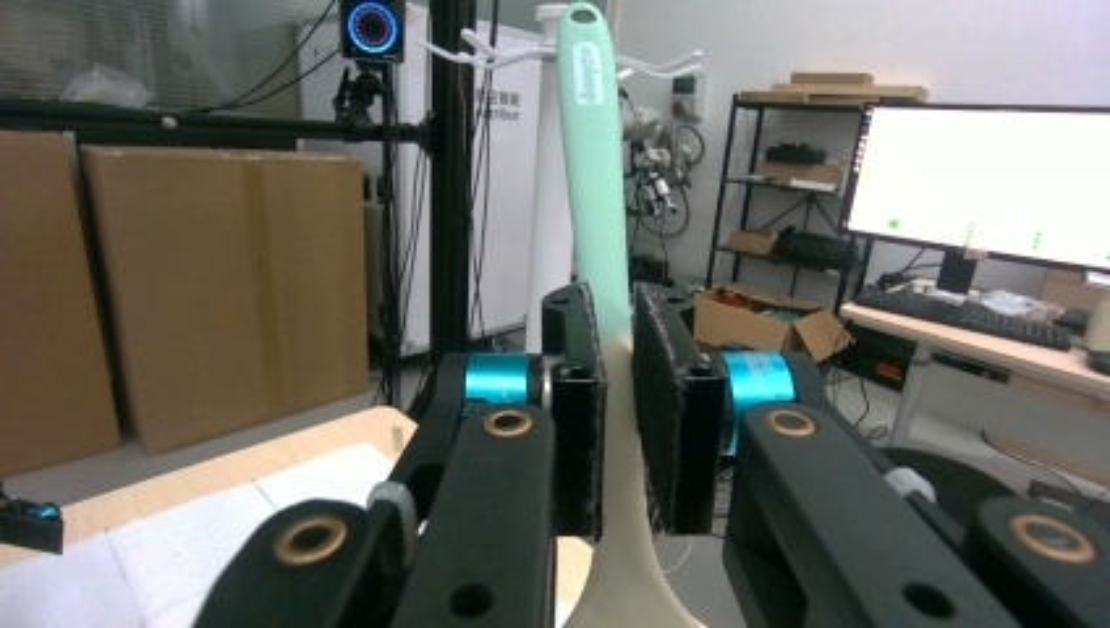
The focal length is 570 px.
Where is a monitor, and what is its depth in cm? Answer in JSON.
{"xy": [980, 176], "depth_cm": 131.8}
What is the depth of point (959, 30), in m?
2.30
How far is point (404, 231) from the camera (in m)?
1.91
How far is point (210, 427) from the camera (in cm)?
180.4
